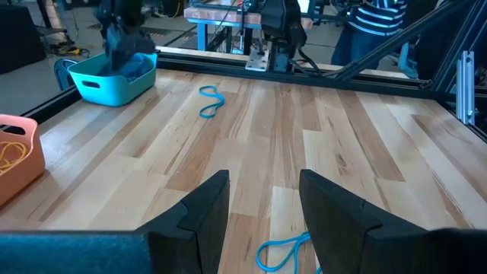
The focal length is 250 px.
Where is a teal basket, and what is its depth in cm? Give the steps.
Location: (109, 90)
Endpoints: (73, 79), (155, 79)
Apparent size = 155 - 73 = 82 px
Physical size ≈ 14.6 cm
Distance = focal length · physical size / apparent size = 250 · 14.6 / 82 = 44.5 cm
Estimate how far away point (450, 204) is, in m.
0.29
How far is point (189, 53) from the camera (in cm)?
68.4
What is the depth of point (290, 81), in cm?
58.0
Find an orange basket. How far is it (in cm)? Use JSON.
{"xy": [26, 170], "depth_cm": 26.2}
